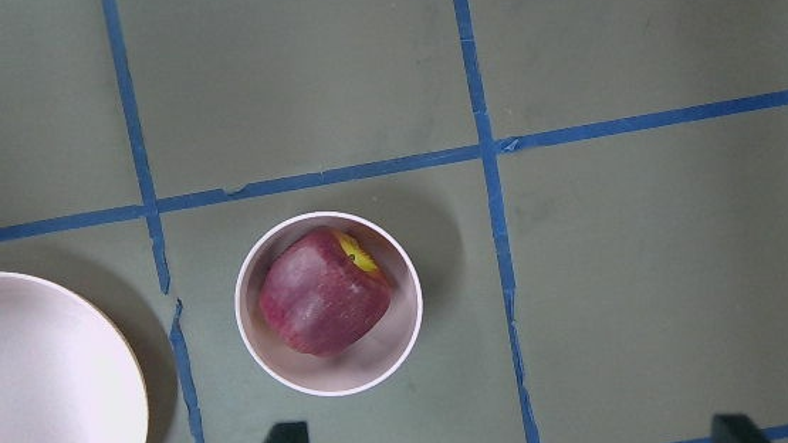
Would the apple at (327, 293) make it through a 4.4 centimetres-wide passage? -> no
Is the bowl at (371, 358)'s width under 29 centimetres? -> yes
